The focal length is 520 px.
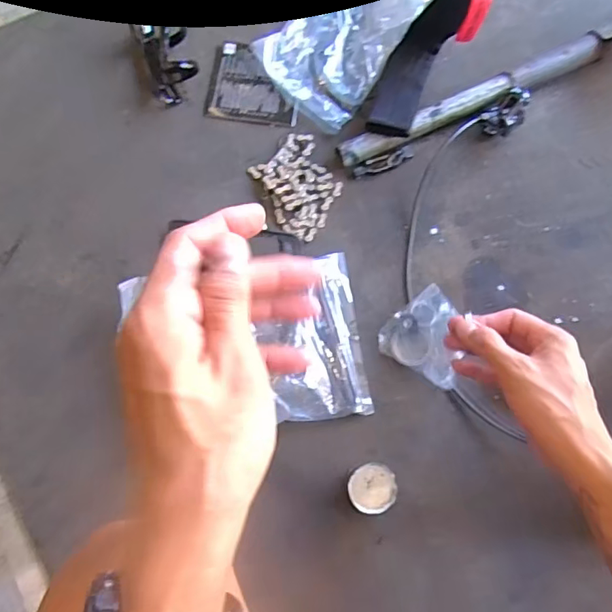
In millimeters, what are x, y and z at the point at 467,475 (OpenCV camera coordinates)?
(196, 206, 634)

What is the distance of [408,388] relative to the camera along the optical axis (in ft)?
2.158

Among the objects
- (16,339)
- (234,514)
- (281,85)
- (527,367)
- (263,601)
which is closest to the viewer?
(234,514)

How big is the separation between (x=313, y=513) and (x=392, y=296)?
0.948 ft

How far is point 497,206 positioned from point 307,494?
0.460 m

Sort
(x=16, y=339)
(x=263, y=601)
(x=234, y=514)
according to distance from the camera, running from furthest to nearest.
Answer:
(x=16, y=339) > (x=263, y=601) > (x=234, y=514)

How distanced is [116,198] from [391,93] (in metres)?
0.406

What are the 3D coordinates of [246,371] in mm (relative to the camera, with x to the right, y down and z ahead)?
(-25, 28, 219)

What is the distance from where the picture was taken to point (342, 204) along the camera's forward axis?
0.708 metres

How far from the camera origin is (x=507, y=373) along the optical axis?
15.54 inches

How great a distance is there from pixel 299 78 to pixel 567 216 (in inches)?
16.52

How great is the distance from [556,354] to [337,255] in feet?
1.107

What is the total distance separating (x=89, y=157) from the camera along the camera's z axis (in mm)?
725

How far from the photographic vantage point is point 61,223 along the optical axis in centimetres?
70.8

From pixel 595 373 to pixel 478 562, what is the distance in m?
0.282

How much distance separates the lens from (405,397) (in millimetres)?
656

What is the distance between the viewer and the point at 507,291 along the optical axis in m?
0.689

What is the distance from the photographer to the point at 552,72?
715mm

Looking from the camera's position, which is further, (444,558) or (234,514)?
(444,558)

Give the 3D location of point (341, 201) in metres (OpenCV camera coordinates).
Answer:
(0.048, -0.141, 0.709)

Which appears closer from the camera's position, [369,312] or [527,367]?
[527,367]

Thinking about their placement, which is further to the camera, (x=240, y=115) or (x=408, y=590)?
(x=240, y=115)

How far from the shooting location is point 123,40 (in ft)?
2.387
